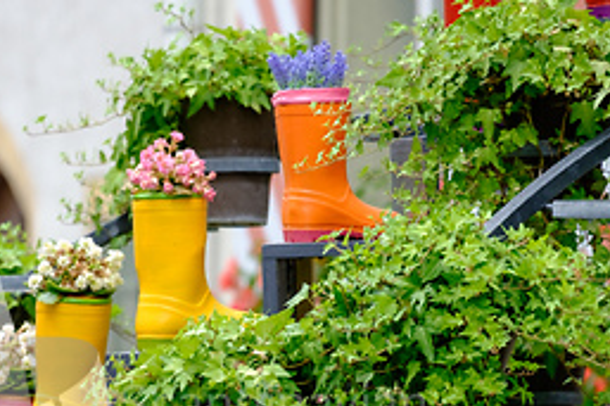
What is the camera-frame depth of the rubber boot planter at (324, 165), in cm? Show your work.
Opposite edges: (304, 87), (315, 240)
True span parallel to the image plane: about 29.7 cm
Apparent span = sqrt((315 - 304)^2 + (240 - 87)^2) = 153 px
Focal length: about 4030 px
Depth = focal length * true span / apparent span = 4030 * 29.7 / 153 = 782.3 cm
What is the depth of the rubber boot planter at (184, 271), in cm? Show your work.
Opposite edges: (155, 193), (155, 343)
True span parallel to the image plane: about 28.7 cm
Apparent span = 343 - 193 = 150 px
Depth = focal length * true span / apparent span = 4030 * 28.7 / 150 = 771.1 cm
